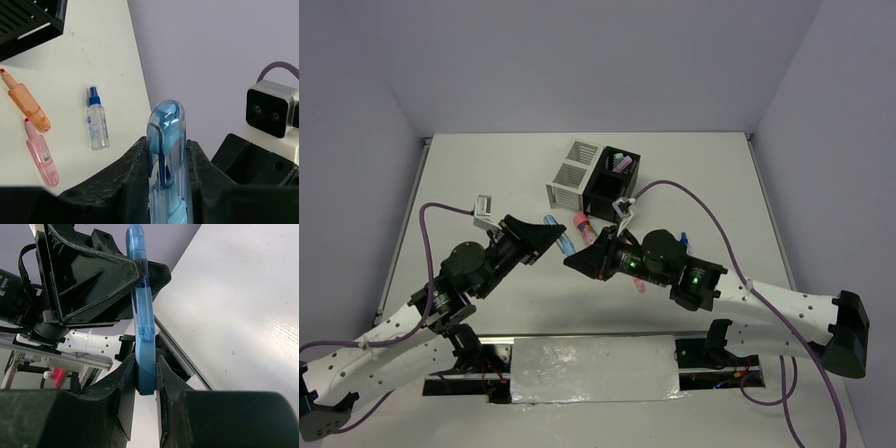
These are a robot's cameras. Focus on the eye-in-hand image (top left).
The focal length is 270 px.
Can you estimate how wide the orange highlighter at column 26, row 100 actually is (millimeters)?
26 millimeters
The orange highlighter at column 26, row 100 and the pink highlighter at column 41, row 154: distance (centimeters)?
8.5 centimeters
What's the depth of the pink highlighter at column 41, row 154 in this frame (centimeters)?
41.4 centimeters
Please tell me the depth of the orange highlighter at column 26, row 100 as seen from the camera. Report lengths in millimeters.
408 millimeters
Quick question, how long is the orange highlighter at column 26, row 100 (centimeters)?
11.4 centimeters
